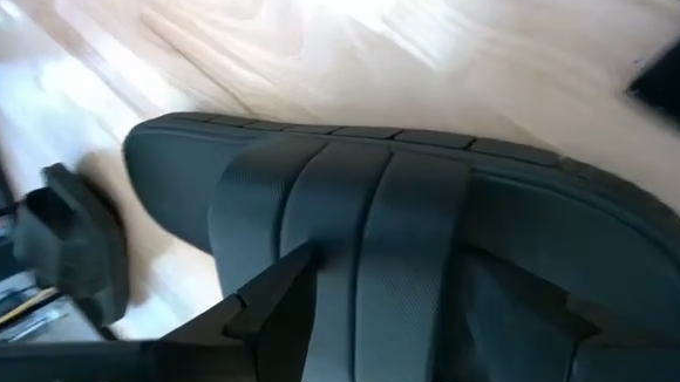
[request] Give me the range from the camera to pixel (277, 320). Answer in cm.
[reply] 6.9 cm
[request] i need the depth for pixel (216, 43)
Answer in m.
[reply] 0.176 m
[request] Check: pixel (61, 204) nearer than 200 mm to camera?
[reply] no
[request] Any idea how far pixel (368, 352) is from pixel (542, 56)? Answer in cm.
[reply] 10.0 cm
